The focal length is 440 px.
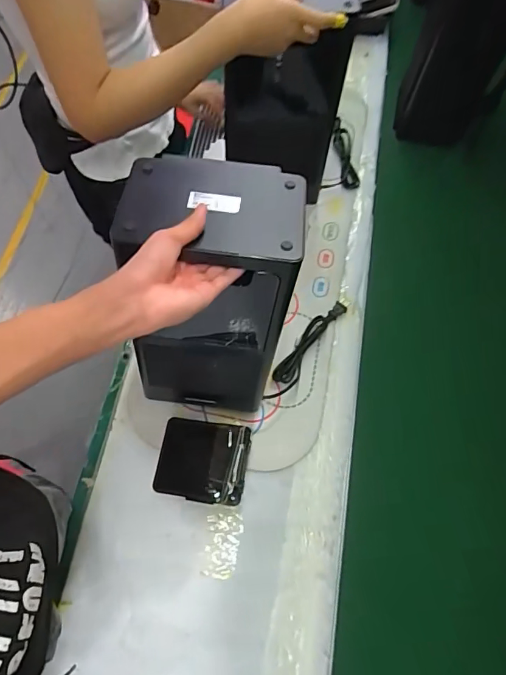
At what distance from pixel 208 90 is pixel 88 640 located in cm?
103.1

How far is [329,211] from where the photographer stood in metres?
0.95

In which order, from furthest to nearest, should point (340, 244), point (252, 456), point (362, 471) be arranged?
point (362, 471), point (340, 244), point (252, 456)

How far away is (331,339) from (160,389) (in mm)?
323

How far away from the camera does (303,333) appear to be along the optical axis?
0.81 meters

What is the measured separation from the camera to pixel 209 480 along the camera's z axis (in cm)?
64.7

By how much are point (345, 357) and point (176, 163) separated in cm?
44.9

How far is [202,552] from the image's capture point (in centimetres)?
64.9

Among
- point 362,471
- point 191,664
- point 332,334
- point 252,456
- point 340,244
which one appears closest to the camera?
point 191,664

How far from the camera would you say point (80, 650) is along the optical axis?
0.57 metres

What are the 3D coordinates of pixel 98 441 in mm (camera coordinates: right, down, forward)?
(-268, 182, 737)

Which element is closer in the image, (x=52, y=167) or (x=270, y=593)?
(x=270, y=593)

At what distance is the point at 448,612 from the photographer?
94.8 centimetres

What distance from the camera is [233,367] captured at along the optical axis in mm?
631

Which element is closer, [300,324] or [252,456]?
[252,456]

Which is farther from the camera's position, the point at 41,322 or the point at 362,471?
the point at 362,471

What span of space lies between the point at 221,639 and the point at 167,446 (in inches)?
11.33

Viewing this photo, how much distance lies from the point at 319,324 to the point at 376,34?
85.7 cm

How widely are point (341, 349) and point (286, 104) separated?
0.53m

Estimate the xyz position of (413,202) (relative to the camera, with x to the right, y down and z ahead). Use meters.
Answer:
(0.389, -0.322, 1.153)

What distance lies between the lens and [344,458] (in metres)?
0.72

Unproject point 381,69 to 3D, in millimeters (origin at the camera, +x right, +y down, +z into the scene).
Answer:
(321, -674, 1222)

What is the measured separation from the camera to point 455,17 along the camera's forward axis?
0.86m
